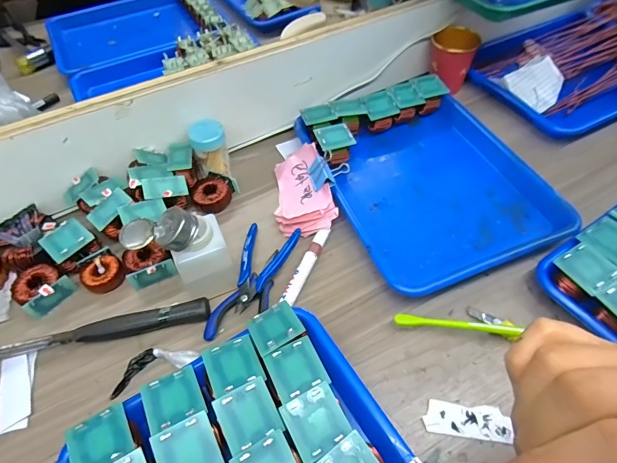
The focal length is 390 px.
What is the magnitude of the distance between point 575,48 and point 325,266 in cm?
63.8

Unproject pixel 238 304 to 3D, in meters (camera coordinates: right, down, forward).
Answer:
(-0.075, 0.078, 0.416)

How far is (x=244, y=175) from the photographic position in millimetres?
570

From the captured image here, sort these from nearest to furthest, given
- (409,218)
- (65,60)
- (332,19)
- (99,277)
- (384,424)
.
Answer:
(384,424)
(99,277)
(409,218)
(332,19)
(65,60)

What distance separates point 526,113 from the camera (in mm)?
610

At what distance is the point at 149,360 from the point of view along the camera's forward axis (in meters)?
0.395

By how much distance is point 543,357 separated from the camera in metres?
0.136

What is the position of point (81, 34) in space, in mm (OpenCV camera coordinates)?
(-482, -419, 822)

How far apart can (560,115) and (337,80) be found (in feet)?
1.279

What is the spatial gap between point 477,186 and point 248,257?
0.318m

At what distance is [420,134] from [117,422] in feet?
1.736

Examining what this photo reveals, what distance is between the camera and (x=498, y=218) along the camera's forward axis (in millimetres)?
491

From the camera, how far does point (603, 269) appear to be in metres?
0.393

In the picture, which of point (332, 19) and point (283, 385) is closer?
point (283, 385)

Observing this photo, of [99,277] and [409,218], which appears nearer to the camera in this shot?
[99,277]

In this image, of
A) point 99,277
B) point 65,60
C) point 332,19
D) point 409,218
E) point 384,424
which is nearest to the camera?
point 384,424

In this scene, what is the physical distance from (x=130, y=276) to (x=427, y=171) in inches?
15.96

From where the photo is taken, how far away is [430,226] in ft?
1.618

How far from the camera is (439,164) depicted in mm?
559

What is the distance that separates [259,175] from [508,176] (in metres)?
0.341

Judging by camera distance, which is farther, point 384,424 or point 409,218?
point 409,218

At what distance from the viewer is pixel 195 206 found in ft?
1.657

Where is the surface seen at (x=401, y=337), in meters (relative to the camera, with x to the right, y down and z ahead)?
(0.096, 0.109, 0.406)
